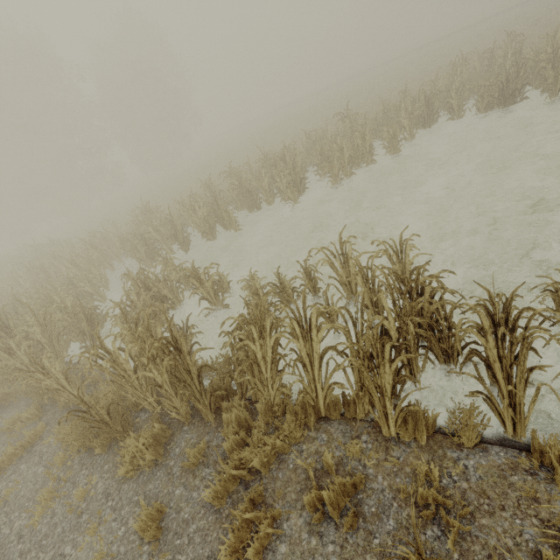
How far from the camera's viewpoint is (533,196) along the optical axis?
680 cm

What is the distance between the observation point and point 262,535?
111 inches

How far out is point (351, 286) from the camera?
219 inches

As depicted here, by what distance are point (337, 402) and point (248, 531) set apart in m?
1.71

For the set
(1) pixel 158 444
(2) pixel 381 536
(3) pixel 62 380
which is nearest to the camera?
(2) pixel 381 536

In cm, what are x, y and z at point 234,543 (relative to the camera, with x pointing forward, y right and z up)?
(286, -47, -269)

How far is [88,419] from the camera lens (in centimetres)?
425

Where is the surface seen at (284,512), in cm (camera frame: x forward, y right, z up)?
(305, 5, -253)

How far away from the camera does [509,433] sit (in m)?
2.91

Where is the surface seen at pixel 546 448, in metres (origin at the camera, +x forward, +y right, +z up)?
(2.66, 2.53, -1.60)

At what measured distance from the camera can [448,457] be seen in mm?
2936

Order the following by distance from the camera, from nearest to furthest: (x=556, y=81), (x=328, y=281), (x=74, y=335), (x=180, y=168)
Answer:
(x=328, y=281) < (x=74, y=335) < (x=556, y=81) < (x=180, y=168)

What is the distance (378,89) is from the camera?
21.7 m

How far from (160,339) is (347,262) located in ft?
11.8

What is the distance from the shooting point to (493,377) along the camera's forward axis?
3094 mm

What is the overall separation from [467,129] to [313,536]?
14.2 m

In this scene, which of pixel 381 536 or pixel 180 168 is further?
pixel 180 168

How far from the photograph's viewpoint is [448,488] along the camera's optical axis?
106 inches

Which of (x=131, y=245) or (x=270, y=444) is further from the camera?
(x=131, y=245)

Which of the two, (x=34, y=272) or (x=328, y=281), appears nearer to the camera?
(x=328, y=281)
